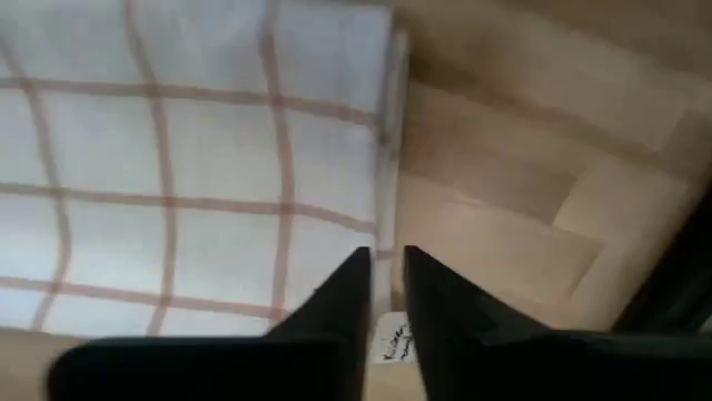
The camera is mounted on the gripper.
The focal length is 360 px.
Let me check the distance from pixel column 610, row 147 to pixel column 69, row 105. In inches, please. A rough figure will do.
11 in

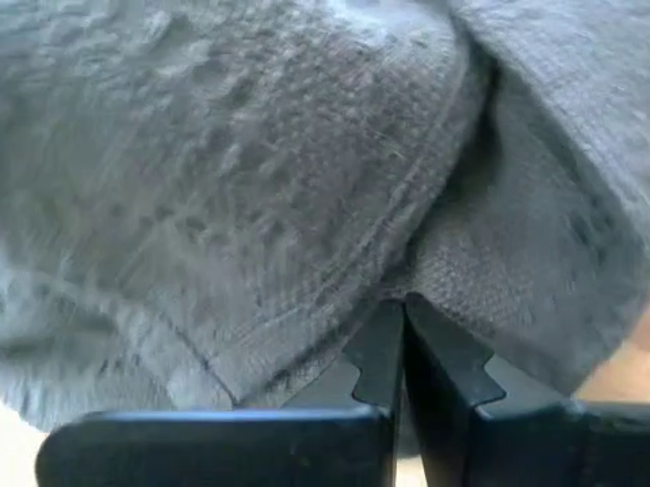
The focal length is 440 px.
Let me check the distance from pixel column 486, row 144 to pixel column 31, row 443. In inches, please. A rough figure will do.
6 in

